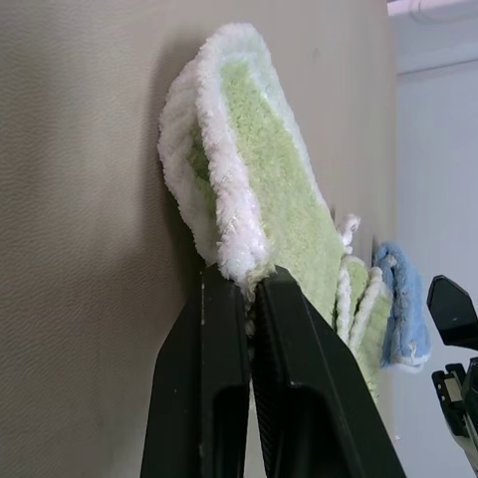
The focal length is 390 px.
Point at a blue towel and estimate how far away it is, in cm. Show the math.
Position in the image: (407, 344)
Endpoints: (396, 245), (408, 371)
Apparent size = √((408 − 396)² + (371 − 245)²) = 127 px
True size ≈ 14.1 cm
Depth = focal length × true size / apparent size = 390 × 14.1 / 127 = 43.3 cm
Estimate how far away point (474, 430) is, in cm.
25.4
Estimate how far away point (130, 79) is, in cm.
9.7
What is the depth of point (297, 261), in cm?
15.0
